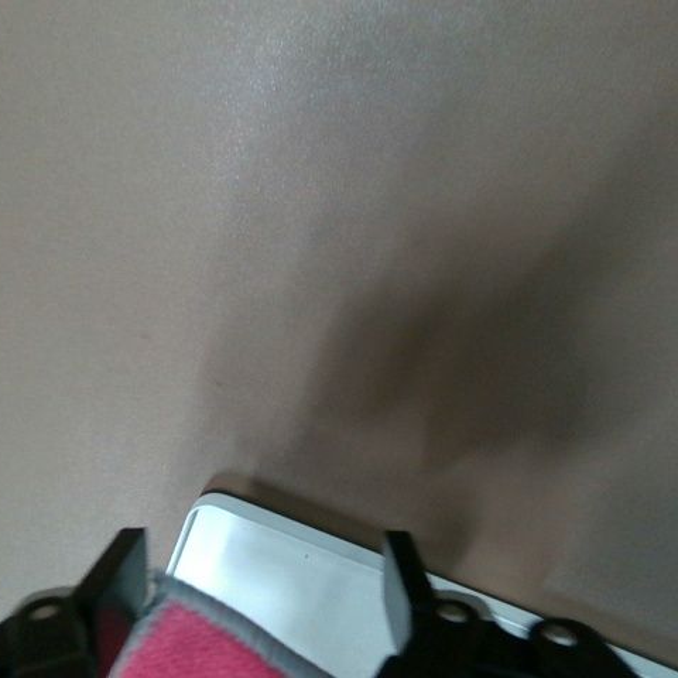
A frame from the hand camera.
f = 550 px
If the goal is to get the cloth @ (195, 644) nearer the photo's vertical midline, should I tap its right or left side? Left.
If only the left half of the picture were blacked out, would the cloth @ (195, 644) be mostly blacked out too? Yes.
